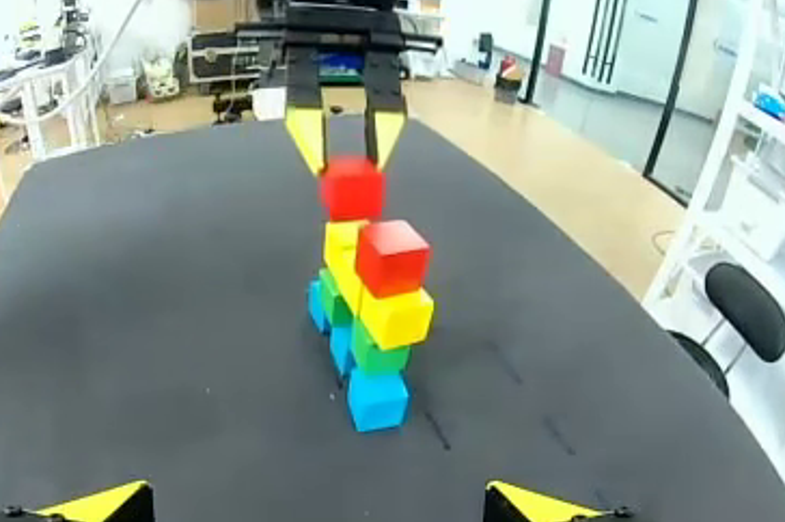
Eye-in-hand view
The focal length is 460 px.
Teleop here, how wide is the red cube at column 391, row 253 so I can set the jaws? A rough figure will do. 4 centimeters
